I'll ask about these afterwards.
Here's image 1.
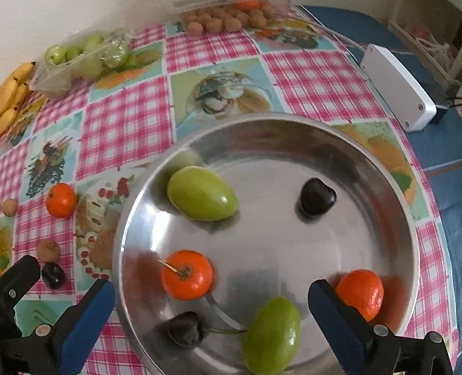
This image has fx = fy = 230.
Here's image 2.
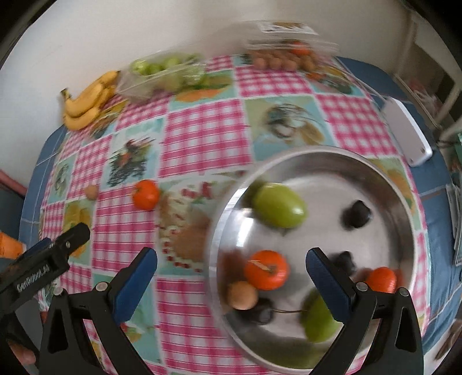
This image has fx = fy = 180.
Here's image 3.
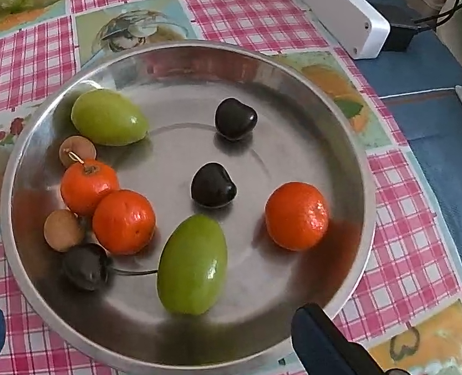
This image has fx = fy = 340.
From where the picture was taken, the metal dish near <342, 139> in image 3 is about 22.8cm away.
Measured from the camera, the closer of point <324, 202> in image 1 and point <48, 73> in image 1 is point <324, 202> in image 1.
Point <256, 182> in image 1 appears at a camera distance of 19.9cm.
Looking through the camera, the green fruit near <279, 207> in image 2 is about 15.5cm away.
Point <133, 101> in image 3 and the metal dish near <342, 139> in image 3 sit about 16.1cm from each other.
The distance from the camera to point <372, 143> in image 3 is 26.7cm.
